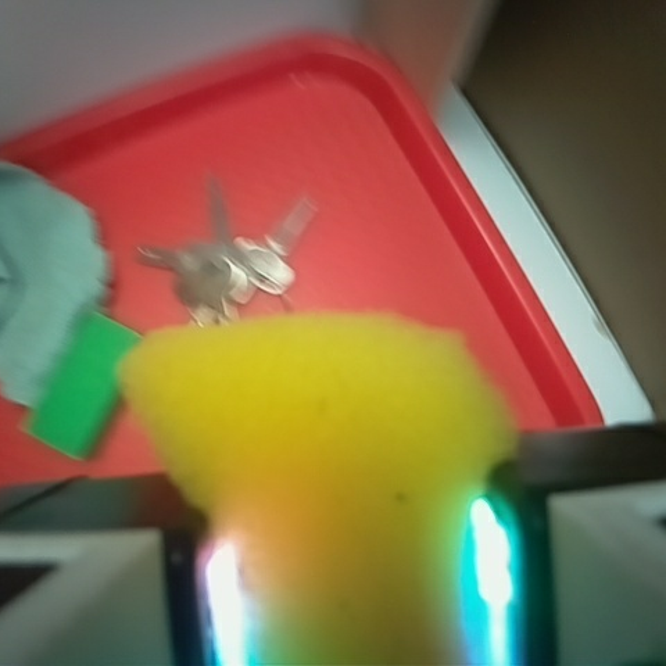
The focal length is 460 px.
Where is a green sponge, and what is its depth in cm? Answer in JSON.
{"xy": [77, 403], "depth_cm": 20.1}
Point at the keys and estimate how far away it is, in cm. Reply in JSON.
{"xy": [222, 268], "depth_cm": 23.2}
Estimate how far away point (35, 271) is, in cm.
21.3
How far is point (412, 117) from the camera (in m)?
0.251
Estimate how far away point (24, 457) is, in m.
0.203
